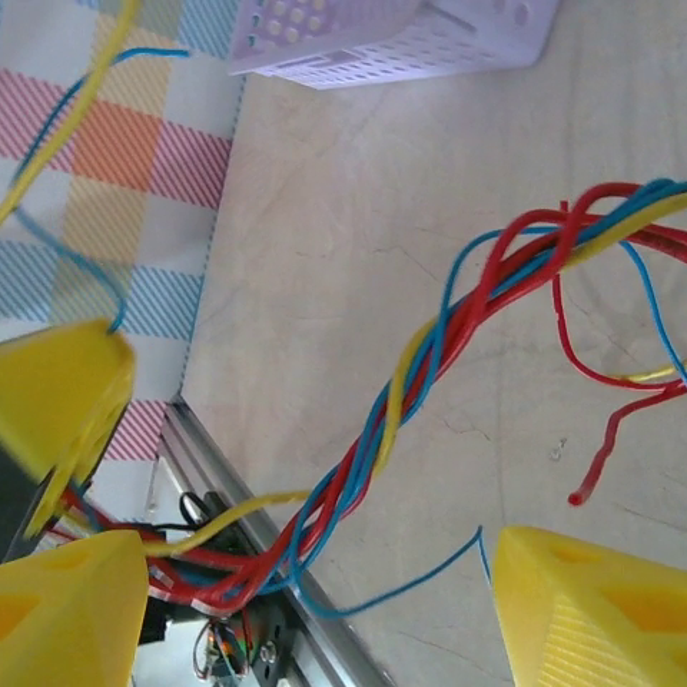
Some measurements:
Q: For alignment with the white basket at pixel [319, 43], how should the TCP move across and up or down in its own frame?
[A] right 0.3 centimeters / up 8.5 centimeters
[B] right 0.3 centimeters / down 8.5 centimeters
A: [A]
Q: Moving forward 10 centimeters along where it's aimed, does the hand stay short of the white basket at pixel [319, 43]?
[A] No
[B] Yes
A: [B]
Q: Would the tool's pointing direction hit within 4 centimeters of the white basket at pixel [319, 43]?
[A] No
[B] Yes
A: [A]
